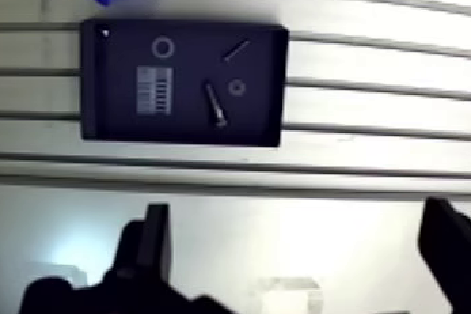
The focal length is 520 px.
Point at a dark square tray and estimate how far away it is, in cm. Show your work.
Pixel: (111, 121)
Opposite edges: (80, 78), (285, 85)
Span in pixels = sqrt((285 - 80)^2 + (85 - 78)^2) = 205 px
True span ≈ 21.1 cm
Distance = focal length * true span / span in pixels = 520 * 21.1 / 205 = 53.5 cm
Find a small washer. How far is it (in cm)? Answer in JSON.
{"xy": [238, 84], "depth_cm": 54.7}
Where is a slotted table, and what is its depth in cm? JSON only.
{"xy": [422, 97], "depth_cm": 56.0}
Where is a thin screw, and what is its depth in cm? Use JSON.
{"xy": [238, 50], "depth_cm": 53.3}
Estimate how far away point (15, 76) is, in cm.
54.7
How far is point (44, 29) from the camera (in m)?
0.533
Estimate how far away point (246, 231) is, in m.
0.604
